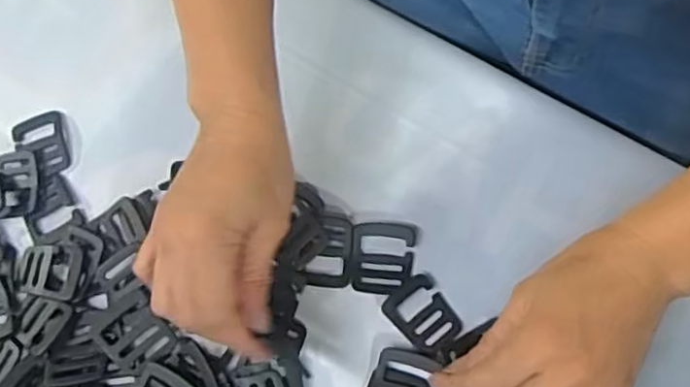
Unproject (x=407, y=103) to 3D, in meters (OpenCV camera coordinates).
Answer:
(0.042, -0.060, 0.444)

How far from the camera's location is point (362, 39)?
0.466 metres

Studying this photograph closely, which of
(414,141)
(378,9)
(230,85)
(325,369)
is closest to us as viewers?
(230,85)

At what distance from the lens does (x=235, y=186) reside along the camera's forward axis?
32.9 cm

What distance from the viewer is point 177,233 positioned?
1.095 ft

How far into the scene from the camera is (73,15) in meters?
0.492

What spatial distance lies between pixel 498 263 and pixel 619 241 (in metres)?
0.099

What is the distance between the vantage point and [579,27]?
0.365m

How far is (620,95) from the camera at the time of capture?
42.3 cm

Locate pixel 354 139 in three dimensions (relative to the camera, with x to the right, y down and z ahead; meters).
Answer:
(0.007, -0.035, 0.436)

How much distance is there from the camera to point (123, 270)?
0.417 metres

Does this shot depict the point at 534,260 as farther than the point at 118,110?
No

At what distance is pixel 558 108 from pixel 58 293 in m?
0.332

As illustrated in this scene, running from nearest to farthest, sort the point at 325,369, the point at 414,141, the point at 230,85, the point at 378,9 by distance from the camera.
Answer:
1. the point at 230,85
2. the point at 325,369
3. the point at 414,141
4. the point at 378,9

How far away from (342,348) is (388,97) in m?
0.167

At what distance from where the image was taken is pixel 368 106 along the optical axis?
44.5 centimetres

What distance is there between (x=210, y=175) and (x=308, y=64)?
0.151m

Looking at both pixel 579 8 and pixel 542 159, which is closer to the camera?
pixel 579 8

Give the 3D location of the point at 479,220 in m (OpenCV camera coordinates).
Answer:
(0.084, 0.017, 0.411)

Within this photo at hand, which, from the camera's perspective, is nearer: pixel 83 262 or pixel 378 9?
pixel 83 262

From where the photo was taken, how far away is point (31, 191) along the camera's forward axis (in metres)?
0.440

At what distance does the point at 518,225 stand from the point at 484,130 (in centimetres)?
6.8
